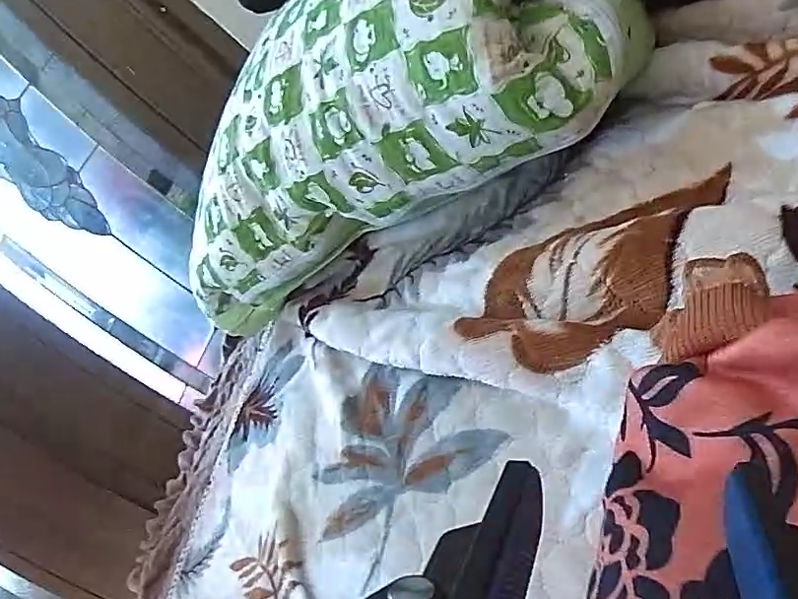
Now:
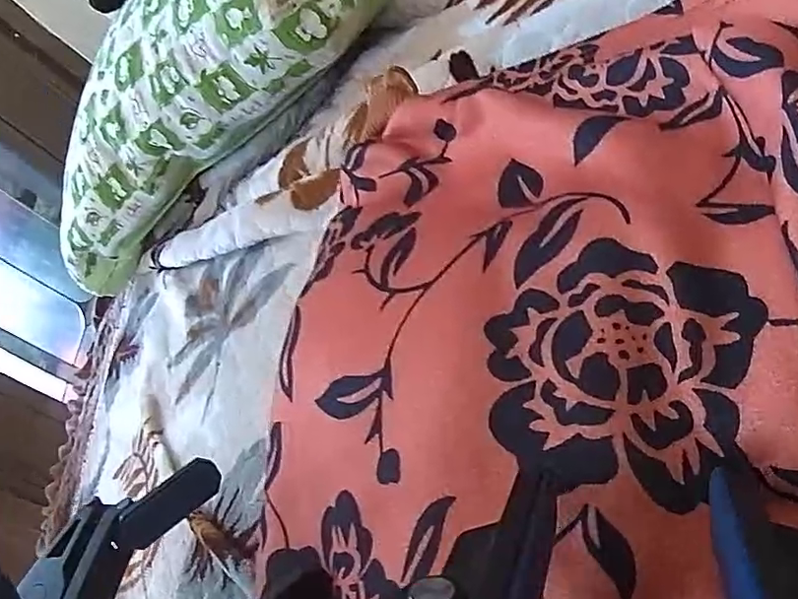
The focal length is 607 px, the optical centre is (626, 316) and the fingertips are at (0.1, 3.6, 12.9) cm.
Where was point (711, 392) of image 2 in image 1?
out of view
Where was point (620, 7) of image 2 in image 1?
out of view
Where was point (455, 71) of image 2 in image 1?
[794, 241]
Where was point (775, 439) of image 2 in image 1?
out of view
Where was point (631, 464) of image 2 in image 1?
out of view
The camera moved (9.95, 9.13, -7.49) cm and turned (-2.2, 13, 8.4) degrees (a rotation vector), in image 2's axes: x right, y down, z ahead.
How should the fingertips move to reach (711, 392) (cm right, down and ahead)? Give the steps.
Match in image 1: out of view, so can't triangulate
Depth by eye ≈ 13.4 cm
Right of the camera = (x − centre x) × depth / focal length = (711 − 626) × 13.4 / 607 = 1.9 cm
Down from the camera = (y − centre y) × depth / focal length = (392 − 316) × 13.4 / 607 = 1.7 cm
Offset = (right, down, depth) − fingertips = (1.9, 1.7, 13.4) − (0.1, 3.6, 12.9) = (1.8, -1.9, 0.5) cm
Is that point where the fingertips would close? maybe
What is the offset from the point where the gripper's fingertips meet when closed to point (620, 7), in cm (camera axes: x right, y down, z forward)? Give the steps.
Match in image 1: out of view, so can't triangulate
Depth by eye ≈ 26.4 cm
Right of the camera ≈ -0.3 cm
Down from the camera ≈ -14.8 cm
Offset = (right, down, depth) − fingertips = (-0.3, -14.8, 26.4) − (0.1, 3.6, 12.9) = (-0.4, -18.4, 13.5) cm
Is that point where the fingertips would close? no
